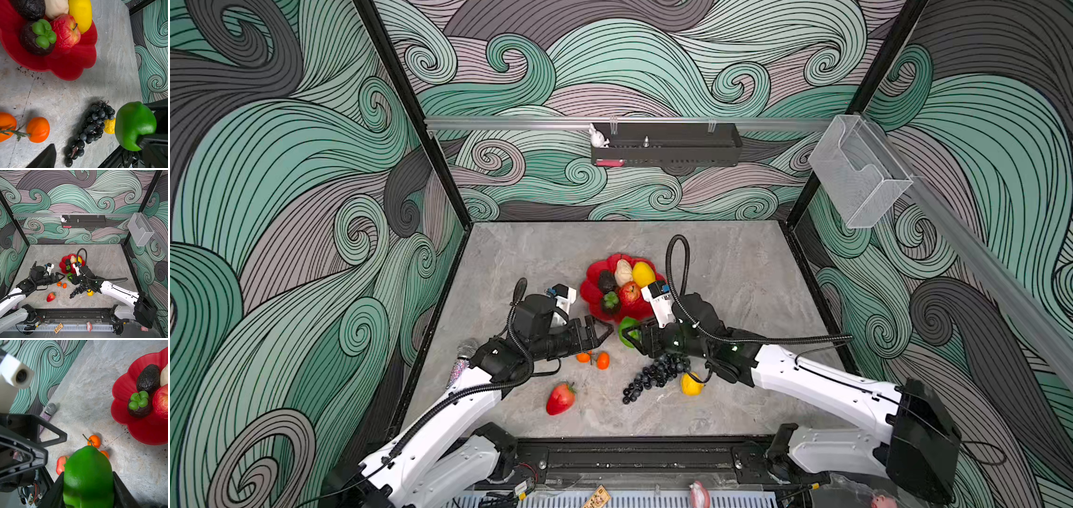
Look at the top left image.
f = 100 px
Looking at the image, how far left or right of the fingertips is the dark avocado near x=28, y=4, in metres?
left 0.124
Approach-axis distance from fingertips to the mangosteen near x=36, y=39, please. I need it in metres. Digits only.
0.139
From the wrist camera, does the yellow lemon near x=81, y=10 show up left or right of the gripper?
left
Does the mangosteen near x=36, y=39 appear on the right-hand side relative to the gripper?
no
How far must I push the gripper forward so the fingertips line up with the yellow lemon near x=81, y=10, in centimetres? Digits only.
23.5
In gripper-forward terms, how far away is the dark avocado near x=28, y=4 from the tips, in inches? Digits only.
6.7
